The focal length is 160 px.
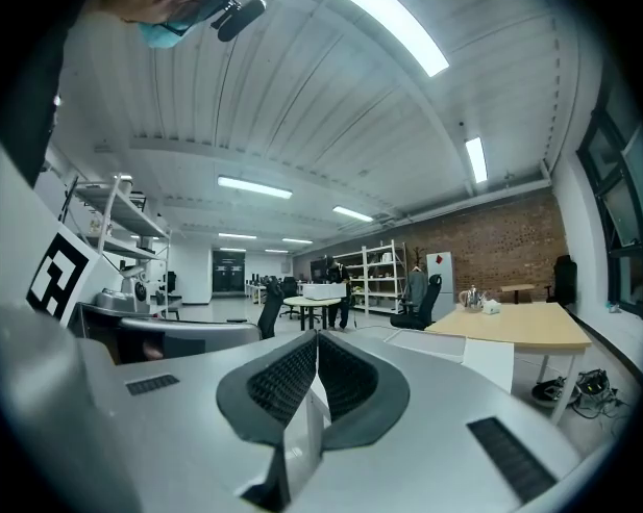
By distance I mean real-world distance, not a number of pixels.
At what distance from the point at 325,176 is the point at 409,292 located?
3.17 metres

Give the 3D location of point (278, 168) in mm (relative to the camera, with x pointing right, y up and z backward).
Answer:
(-642, 1335, -2140)

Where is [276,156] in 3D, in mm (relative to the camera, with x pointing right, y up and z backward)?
(-650, 1458, -2016)

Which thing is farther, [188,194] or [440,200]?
[440,200]

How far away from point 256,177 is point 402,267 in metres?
4.08

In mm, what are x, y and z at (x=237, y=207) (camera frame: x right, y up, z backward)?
(-2074, 1203, -3499)

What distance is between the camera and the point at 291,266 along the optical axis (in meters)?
7.12

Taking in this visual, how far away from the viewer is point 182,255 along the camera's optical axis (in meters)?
4.91

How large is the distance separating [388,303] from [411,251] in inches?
62.84

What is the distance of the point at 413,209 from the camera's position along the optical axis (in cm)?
390.8

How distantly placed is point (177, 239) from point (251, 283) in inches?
136.46

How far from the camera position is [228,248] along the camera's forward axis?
585.0 centimetres

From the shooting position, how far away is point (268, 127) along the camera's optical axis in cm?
149.0

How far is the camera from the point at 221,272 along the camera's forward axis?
6080 millimetres

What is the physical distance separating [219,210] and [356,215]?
3213 mm

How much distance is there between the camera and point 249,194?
9.818ft

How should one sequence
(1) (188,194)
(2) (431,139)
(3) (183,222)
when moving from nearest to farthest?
(2) (431,139)
(1) (188,194)
(3) (183,222)

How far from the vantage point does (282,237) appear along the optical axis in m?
5.75

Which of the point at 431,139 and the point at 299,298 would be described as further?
the point at 299,298

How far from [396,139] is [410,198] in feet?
6.32

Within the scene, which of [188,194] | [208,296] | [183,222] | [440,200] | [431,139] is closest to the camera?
[431,139]

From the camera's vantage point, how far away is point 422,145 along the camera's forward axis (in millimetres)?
1702

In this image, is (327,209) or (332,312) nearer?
(332,312)
